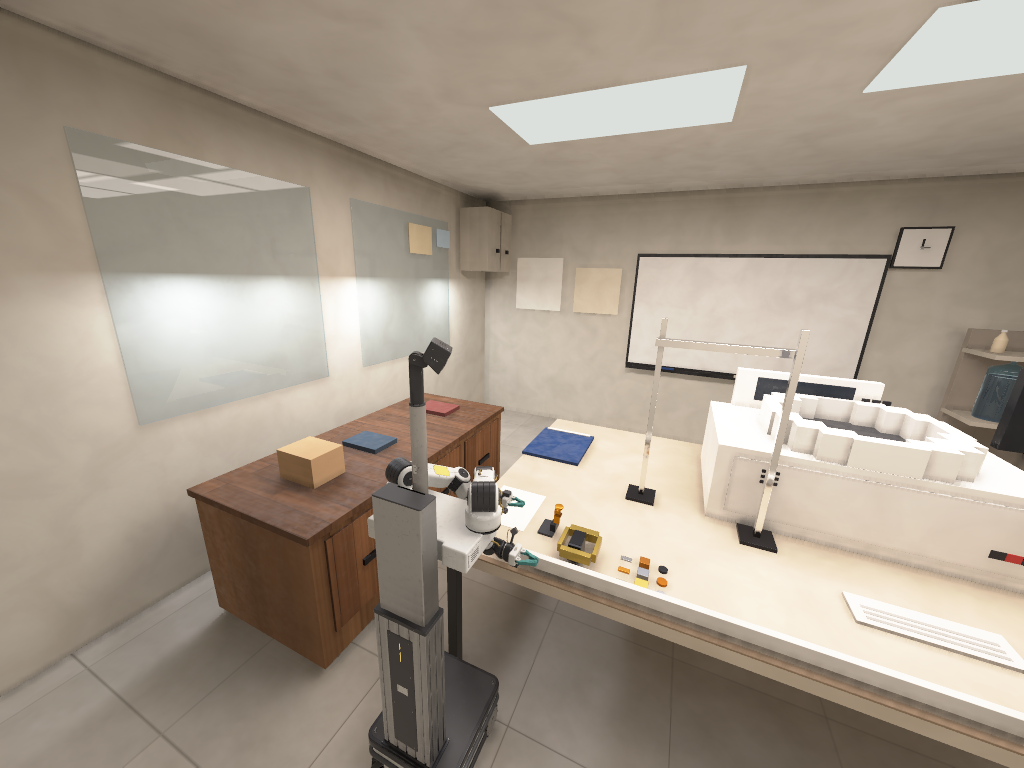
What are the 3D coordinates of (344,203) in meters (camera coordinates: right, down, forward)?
(-1.429, -1.540, 3.234)

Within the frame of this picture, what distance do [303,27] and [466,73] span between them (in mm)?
750

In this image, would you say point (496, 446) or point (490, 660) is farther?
point (496, 446)

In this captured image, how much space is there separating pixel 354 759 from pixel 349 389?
8.610 feet

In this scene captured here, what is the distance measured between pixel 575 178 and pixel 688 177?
1.123m

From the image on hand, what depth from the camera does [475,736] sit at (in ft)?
5.045

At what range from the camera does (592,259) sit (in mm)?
4959

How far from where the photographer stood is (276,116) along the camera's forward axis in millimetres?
2612

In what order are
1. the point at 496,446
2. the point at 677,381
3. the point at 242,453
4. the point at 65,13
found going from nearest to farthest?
the point at 65,13 < the point at 242,453 < the point at 496,446 < the point at 677,381

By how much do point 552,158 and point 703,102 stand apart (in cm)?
141.4

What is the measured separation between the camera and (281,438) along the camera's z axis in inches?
118.15

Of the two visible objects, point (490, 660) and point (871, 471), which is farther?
point (490, 660)

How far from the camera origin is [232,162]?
242.7 cm

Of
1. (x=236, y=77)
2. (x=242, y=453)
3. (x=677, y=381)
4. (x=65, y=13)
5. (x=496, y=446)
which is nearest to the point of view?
(x=65, y=13)

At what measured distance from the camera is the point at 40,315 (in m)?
1.789

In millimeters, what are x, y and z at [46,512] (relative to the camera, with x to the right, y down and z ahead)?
(-2326, 642, 1895)

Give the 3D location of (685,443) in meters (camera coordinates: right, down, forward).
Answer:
(1.404, 0.482, 3.069)

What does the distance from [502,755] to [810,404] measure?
2536 millimetres

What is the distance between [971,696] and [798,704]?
1031mm

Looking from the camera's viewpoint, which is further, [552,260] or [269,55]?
[552,260]

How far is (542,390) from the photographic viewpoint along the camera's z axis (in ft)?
18.689

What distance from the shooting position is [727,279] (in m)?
4.344

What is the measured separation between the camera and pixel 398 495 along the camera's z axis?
120.9cm
